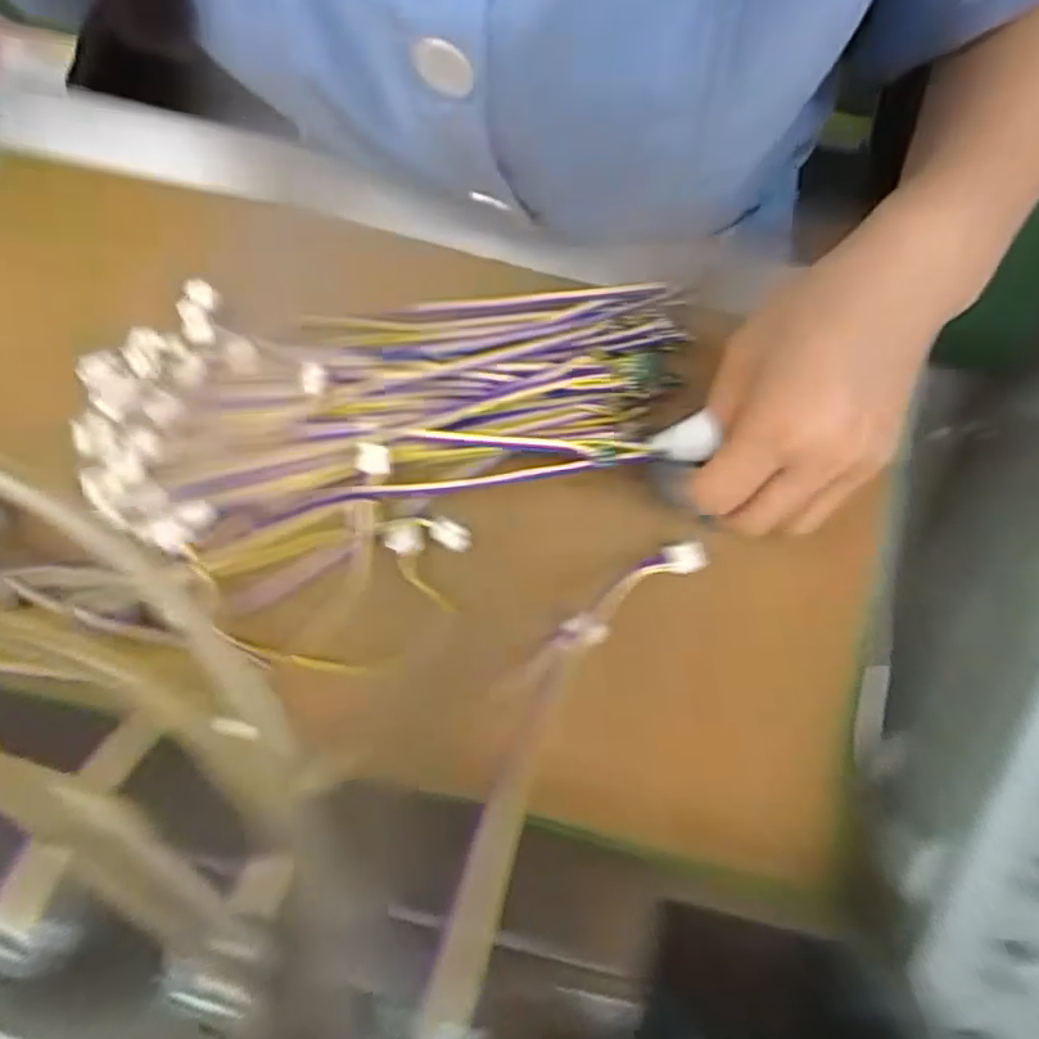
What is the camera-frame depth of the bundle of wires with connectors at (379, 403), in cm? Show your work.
Opposite edges: (73, 441), (678, 311)
Physical span across the line of sight ≈ 27.7 cm
Apparent span = sqrt((678 - 73)^2 + (441 - 311)^2) = 619 px
Focal length ≈ 710 px
Depth = focal length * physical span / apparent span = 710 * 27.7 / 619 = 31.8 cm
